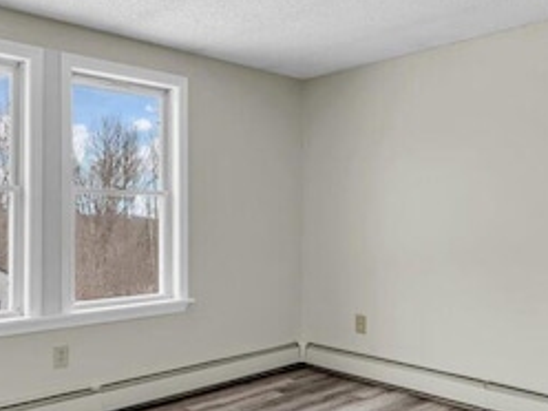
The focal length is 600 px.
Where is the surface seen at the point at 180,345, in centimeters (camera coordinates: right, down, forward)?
(-60, 90, 380)

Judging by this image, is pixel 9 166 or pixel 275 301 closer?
pixel 9 166

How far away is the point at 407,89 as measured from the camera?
3962 mm

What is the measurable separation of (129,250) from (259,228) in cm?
102

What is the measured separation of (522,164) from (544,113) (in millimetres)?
300

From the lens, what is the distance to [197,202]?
3.96 m

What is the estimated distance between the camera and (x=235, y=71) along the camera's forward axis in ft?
13.8

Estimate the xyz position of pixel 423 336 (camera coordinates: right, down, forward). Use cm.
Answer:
(96, 85, 384)

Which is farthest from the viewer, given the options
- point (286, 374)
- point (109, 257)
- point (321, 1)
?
point (286, 374)

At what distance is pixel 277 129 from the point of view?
4.47m

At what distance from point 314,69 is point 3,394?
9.46ft

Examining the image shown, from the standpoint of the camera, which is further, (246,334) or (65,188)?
(246,334)

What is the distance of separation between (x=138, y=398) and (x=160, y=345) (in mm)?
335

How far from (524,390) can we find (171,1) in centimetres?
283

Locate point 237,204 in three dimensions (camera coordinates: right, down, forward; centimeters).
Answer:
(-26, 0, 419)

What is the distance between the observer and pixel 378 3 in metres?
3.03

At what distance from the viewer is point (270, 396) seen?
3.78 metres

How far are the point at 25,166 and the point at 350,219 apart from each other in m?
2.21

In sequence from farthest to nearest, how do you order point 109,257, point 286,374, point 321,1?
1. point 286,374
2. point 109,257
3. point 321,1

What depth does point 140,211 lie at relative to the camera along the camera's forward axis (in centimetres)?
377

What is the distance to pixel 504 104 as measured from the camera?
345 centimetres

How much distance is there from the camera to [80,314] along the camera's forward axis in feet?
10.9

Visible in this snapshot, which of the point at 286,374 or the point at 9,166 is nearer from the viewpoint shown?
the point at 9,166
